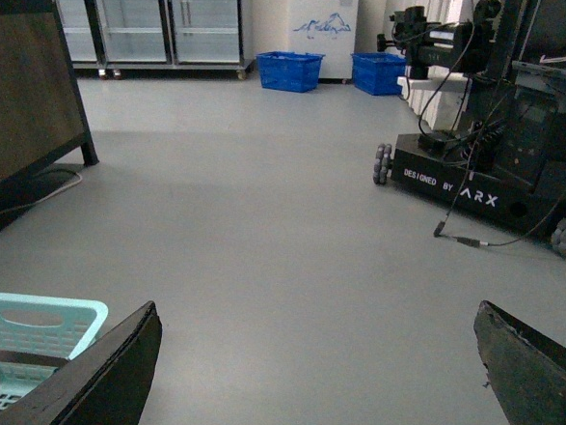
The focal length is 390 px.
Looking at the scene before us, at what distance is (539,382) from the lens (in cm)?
7.7

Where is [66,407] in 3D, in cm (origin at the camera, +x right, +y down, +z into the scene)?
(-3.7, 3.3, 6.3)

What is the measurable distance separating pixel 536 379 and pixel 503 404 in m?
0.016

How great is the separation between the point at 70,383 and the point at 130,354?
14mm

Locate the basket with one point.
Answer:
(25, 321)

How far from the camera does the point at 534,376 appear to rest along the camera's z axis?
0.079m

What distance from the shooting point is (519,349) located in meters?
0.082

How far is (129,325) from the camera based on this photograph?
0.085 meters

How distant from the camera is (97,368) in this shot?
0.072 metres

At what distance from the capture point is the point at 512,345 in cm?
8.3

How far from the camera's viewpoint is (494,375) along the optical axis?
9.2 centimetres

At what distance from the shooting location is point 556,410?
7.4cm

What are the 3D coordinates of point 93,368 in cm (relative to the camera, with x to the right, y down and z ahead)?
(-3.6, 3.0, 7.1)

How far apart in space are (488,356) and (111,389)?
88mm
